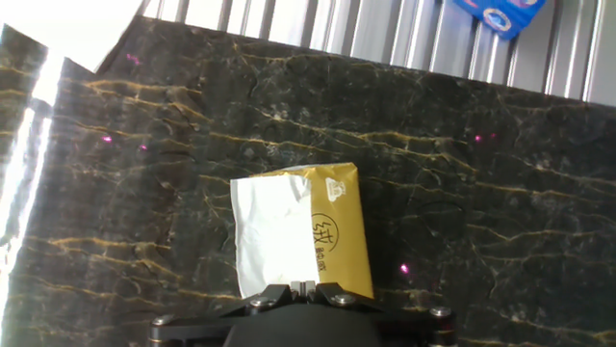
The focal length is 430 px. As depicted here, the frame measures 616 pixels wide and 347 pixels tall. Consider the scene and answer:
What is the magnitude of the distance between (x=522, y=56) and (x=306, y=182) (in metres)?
0.252

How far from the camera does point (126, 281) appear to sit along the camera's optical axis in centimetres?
39.2

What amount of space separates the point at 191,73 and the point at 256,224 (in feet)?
0.525

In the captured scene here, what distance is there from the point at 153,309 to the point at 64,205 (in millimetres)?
122

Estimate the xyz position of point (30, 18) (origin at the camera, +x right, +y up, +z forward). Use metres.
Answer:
(-0.256, 0.138, 0.398)

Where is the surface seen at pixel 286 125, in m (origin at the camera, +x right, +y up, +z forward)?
(-0.023, 0.041, 0.407)

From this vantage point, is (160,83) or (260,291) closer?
(260,291)

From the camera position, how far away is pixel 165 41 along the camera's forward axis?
40.4 centimetres

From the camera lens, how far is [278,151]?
0.406 metres

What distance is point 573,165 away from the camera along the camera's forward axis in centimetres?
42.1

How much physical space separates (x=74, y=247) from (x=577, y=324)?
0.472 meters

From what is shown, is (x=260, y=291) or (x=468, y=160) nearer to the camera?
(x=260, y=291)

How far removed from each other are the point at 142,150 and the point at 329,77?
185 millimetres

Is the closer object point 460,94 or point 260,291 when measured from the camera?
point 260,291

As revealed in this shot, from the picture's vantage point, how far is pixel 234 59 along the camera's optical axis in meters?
0.407

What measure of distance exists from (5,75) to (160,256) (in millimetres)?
216

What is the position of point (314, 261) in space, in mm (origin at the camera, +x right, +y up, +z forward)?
(3, -72, 341)

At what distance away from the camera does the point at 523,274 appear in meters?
0.414

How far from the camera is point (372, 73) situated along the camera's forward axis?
0.414m

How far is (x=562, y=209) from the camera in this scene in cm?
41.8

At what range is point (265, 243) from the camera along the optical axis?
0.344m
